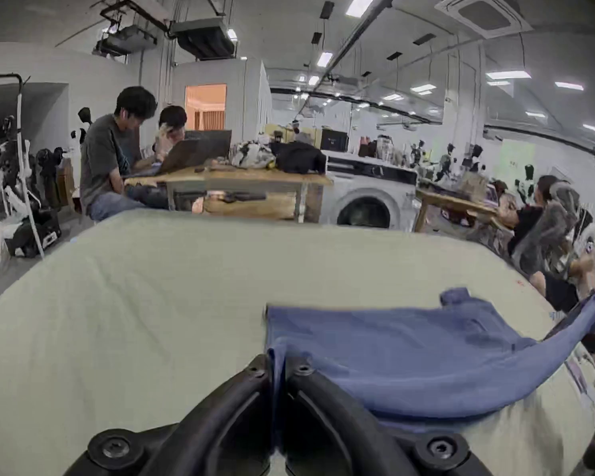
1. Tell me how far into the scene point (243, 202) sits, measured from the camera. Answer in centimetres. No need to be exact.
164
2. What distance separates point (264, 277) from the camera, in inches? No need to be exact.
22
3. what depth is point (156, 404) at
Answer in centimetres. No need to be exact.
21
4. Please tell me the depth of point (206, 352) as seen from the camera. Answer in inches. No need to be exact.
13
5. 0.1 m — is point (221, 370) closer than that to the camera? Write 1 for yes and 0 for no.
0
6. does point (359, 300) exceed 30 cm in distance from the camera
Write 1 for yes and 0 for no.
1
